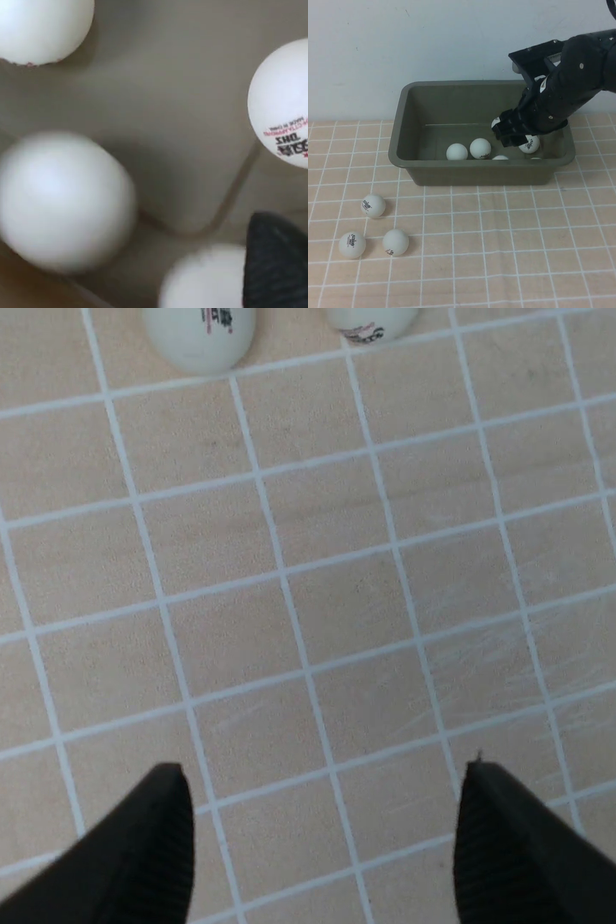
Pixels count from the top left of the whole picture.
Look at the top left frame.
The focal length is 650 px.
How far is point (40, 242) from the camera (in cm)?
18.4
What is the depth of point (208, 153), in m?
0.22
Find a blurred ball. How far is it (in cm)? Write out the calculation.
Pixel: (59, 201)
Opposite edges: (4, 152), (117, 250)
Size in pixels = sqrt((117 - 4)**2 + (250 - 152)**2) = 150 px
Real size ~ 4.4 cm
Depth = focal length * real size / size in pixels = 650 * 4.4 / 150 = 19.1 cm
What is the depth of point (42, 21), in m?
0.19
